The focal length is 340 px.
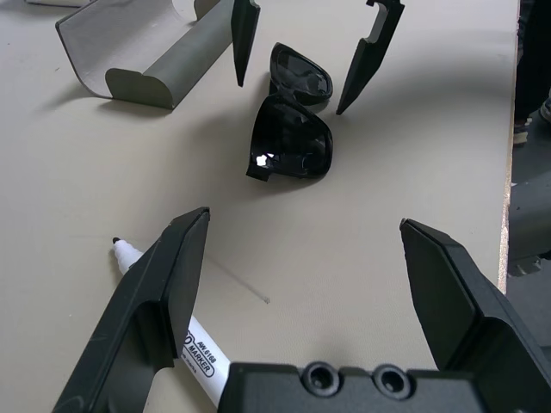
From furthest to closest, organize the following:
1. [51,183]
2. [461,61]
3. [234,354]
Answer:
[461,61], [51,183], [234,354]

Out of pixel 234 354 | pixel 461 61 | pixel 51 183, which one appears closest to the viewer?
pixel 234 354

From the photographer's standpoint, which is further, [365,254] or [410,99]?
[410,99]

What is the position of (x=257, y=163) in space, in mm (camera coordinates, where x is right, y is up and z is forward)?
(-10, 27, 196)

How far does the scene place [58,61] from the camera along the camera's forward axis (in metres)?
0.311

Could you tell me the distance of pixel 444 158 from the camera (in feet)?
0.707

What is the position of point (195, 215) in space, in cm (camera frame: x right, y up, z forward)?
(-2.7, -0.2, 11.4)

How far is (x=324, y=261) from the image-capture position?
0.170m

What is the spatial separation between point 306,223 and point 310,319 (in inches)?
2.12

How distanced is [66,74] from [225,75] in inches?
5.60

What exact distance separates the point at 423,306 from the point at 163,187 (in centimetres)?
15.9

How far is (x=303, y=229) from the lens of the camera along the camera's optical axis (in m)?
0.183

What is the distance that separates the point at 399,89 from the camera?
0.265 meters

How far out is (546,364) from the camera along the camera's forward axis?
6.7 centimetres

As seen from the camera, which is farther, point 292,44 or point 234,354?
point 292,44

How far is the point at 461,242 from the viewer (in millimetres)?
176

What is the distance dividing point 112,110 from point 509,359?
27.8 centimetres

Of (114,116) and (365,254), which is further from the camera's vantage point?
(114,116)

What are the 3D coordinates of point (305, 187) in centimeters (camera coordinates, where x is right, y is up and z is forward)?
(1.8, 1.4, 20.3)

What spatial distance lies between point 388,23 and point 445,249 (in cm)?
16.8

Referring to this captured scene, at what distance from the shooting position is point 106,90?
271mm

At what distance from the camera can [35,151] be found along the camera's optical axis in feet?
0.759

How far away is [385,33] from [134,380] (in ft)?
0.739
